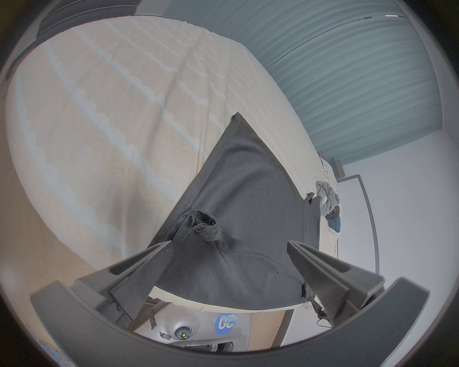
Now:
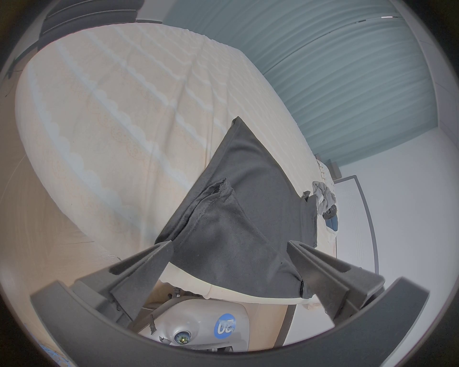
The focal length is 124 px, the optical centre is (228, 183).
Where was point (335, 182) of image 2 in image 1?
[338, 181]
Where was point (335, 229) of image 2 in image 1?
[337, 230]
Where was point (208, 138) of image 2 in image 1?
[201, 138]
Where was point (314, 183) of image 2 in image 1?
[318, 183]
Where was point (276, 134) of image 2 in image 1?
[280, 132]
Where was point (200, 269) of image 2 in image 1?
[189, 290]
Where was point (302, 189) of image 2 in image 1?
[306, 190]
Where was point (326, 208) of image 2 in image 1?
[329, 209]
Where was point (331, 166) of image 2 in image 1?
[335, 164]
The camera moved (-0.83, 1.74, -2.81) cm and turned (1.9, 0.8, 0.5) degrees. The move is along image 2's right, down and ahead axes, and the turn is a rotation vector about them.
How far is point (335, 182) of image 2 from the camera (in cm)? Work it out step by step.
Match in image 1: (338, 181)
Lens distortion: too large to triangulate
Estimated depth: about 144.5 cm
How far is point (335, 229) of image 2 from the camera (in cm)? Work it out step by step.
Match in image 1: (337, 230)
Lens distortion: too large to triangulate
Estimated depth: about 72.7 cm
